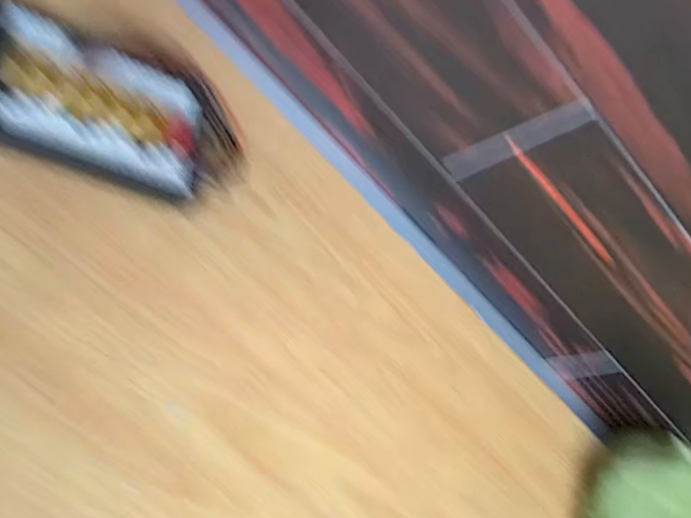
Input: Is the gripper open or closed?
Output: It can't be told from this photo, because no pair of gripper fingers is clearly visible.
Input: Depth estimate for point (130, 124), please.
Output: roughly 0.343 m
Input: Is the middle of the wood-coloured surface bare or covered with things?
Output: The middle of the surface is bare.
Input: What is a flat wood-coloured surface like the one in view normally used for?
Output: Supporting things placed on it
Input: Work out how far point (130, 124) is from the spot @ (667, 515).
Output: roughly 0.487 m
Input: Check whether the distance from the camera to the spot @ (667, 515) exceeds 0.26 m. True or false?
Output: true
